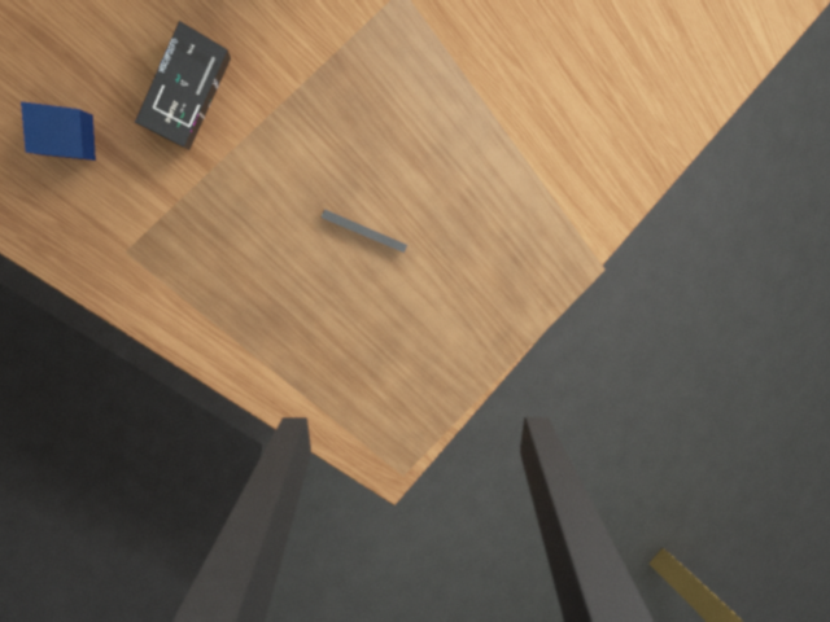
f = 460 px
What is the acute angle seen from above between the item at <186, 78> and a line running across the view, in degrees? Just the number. 62
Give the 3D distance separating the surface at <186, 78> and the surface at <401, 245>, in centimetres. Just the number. 23
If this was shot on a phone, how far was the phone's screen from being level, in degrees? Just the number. 20
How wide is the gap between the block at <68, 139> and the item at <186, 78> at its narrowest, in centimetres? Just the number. 4
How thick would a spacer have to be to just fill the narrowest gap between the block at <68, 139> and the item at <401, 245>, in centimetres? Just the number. 19
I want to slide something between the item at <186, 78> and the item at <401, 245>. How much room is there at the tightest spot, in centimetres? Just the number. 12
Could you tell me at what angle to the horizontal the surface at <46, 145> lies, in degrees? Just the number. 0
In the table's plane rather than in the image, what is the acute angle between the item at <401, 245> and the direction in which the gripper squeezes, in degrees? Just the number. 23
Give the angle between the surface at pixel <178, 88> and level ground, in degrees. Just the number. 0
